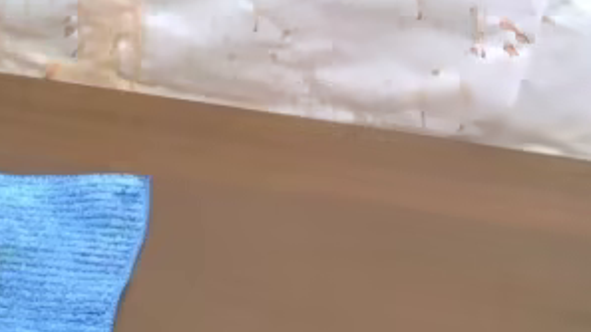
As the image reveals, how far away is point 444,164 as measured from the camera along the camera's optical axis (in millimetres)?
590

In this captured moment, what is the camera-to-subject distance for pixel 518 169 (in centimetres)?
60.9

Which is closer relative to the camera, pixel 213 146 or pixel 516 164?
pixel 213 146

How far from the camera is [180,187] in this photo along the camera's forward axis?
1.544 feet

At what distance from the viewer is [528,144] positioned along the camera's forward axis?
661 mm

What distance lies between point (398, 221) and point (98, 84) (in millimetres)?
313

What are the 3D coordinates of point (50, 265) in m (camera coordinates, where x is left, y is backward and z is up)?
(0.142, -0.364, -0.058)

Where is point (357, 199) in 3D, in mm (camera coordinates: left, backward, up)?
(-47, -505, -26)

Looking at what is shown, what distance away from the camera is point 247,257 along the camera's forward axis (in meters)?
0.414

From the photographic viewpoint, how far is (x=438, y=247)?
18.43 inches

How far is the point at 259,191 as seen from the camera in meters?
0.490

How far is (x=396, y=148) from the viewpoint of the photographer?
602 millimetres

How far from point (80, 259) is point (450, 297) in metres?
0.232

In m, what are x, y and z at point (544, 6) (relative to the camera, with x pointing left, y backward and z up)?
(-0.224, -0.601, 0.143)

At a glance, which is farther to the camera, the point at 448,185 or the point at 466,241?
the point at 448,185

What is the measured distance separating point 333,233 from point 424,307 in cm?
8.6

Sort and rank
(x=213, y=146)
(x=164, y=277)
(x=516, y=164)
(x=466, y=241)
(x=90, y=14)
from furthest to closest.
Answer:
(x=516, y=164) > (x=90, y=14) > (x=213, y=146) > (x=466, y=241) > (x=164, y=277)

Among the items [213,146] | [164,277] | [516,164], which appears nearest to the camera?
[164,277]

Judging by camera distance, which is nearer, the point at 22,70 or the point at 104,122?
the point at 104,122

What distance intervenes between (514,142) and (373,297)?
12.75 inches

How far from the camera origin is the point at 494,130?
65.2cm

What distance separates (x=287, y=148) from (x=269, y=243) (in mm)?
145

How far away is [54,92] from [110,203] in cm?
19.7
